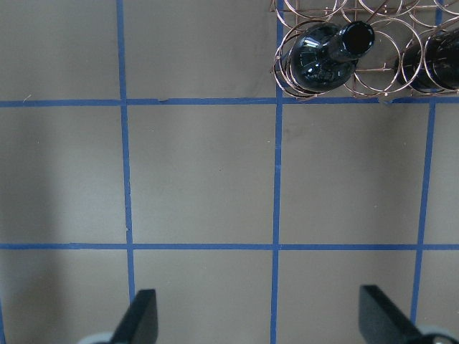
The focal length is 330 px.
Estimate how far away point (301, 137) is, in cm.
52.5
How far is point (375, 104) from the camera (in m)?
0.515
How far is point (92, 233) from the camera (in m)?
0.556
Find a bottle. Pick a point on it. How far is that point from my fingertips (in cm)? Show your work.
Where the fingertips would meet: pixel (256, 294), depth ~ 16.0 cm
Bottle: pixel (325, 53), depth ~ 32.0 cm
Ahead = object depth - fingertip depth = 32.0 - 16.0 = 16.0 cm
Right of the fingertips ~ 7.8 cm
Down from the fingertips ~ -17.3 cm
Distance = sqrt(ahead**2 + right**2 + down**2) = sqrt(16.0**2 + 7.8**2 + (-17.3)**2) = 24.8 cm
